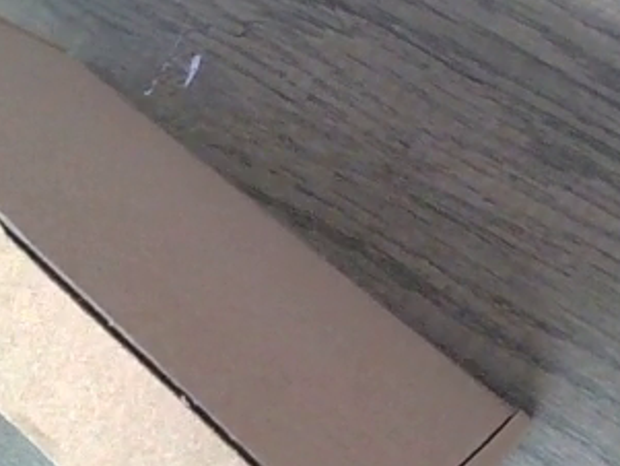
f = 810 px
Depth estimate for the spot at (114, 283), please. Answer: About 12.6 cm
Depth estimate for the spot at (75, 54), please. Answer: About 29.7 cm
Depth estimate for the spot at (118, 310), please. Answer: About 11.7 cm
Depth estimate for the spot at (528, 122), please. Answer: About 24.4 cm
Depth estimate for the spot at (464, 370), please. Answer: About 23.3 cm
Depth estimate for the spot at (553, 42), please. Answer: About 24.6 cm
